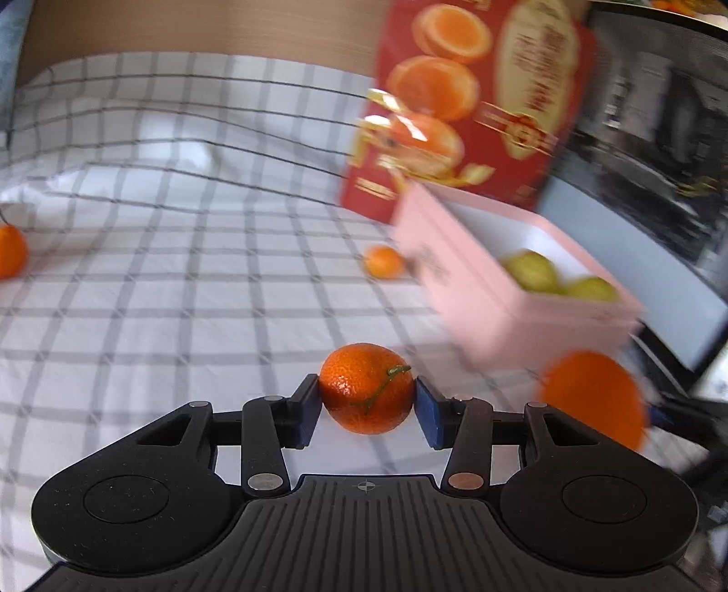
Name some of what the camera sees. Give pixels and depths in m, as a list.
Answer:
- checked cloth (181, 291): 0.207 m
- small mandarin (366, 394): 0.125 m

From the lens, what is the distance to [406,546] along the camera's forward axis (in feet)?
0.14

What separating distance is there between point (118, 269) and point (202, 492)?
0.22 metres

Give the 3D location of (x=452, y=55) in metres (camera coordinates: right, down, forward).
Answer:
(0.092, -0.254, 0.278)

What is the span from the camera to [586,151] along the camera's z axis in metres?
0.40

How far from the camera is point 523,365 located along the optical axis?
230 mm

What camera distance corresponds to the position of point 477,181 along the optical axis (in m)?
0.35

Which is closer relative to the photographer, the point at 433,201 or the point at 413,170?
the point at 433,201

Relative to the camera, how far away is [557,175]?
0.40 m

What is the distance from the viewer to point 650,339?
272 millimetres

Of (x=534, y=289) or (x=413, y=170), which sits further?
(x=413, y=170)

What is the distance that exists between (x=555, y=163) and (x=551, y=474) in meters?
0.52

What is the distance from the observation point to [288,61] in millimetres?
315

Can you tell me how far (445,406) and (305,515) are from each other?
2.64 inches

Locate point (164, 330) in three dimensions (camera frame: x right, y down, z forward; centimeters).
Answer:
(-11.9, 1.8, 17.6)

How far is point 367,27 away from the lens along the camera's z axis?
1.027ft

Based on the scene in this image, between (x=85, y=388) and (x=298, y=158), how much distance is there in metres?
0.32

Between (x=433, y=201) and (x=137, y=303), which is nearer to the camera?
(x=137, y=303)
